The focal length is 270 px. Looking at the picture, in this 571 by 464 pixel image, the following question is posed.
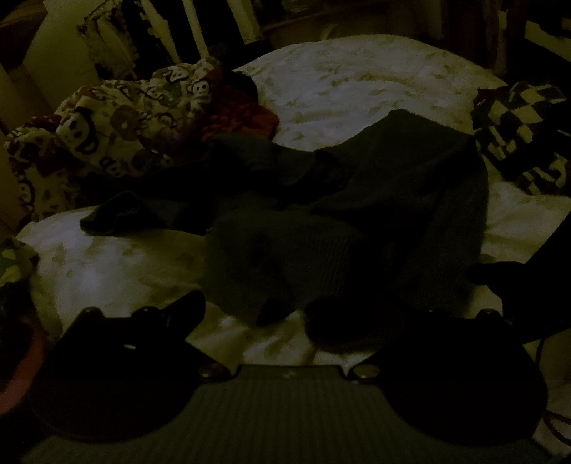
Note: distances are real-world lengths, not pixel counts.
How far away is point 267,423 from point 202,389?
20 mm

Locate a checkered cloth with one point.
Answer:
(518, 143)

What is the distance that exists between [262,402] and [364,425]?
0.024m

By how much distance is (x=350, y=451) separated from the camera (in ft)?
0.117

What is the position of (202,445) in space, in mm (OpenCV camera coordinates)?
(-17, 41, 36)

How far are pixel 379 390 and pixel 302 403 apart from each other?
0.77 inches

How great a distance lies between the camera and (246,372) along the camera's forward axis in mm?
63

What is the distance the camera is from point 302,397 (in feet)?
0.176

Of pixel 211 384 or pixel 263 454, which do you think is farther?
pixel 211 384

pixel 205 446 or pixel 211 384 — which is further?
pixel 211 384

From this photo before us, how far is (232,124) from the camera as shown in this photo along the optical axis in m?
0.522

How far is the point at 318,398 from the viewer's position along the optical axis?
0.174ft

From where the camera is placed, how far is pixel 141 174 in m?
0.387

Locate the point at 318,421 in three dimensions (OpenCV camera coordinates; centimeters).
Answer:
(0.6, 4.0, 4.5)

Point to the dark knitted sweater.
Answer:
(357, 214)

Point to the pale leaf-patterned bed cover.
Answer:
(357, 79)

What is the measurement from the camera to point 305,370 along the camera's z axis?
6.4cm

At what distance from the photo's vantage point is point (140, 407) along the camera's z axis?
0.045 meters

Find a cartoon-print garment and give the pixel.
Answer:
(125, 118)
